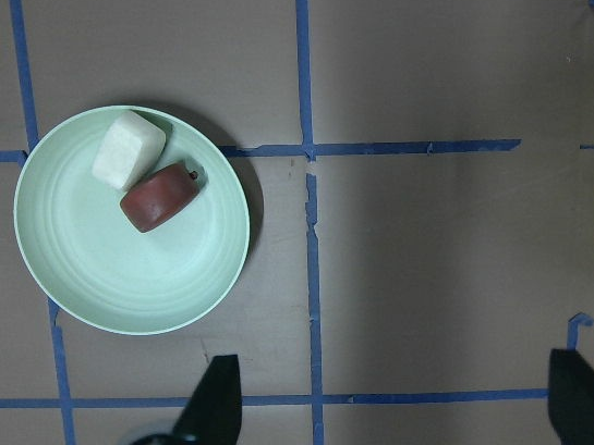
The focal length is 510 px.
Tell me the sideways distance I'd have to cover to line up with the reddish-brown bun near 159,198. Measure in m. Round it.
0.17 left
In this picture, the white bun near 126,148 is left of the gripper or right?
left
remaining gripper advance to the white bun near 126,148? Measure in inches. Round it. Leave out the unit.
9
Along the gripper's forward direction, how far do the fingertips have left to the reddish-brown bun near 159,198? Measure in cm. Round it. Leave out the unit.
25
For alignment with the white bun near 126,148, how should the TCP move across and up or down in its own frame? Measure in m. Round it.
0.19 left; 0.06 up
